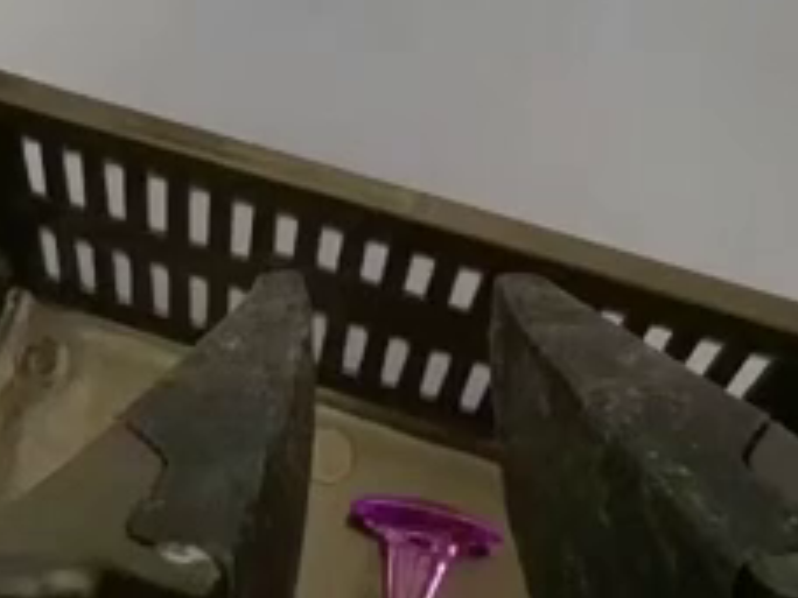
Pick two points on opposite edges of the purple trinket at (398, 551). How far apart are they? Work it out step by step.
Actual span ≈ 1.7 cm
Edge pixels: (351, 517), (441, 583)
Apparent span = √((441 − 351)² + (583 − 517)²) = 112 px
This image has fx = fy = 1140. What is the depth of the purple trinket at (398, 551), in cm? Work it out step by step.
Depth = focal length × actual span / apparent span = 1140 × 1.7 / 112 = 17.3 cm
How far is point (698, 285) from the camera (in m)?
0.150
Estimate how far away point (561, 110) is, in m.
0.229
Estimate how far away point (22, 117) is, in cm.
16.6
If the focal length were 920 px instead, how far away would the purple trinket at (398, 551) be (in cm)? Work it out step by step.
Depth = focal length × actual span / apparent span = 920 × 1.7 / 112 = 14.0 cm
